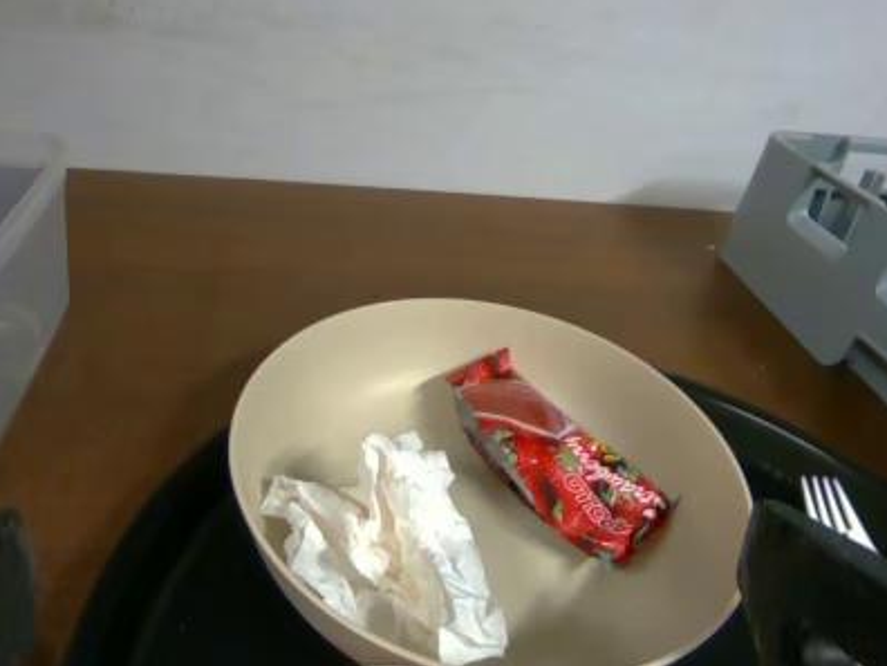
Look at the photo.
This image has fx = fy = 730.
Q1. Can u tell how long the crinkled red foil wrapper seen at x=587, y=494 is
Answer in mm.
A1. About 115 mm

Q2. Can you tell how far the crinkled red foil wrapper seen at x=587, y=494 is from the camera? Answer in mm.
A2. About 297 mm

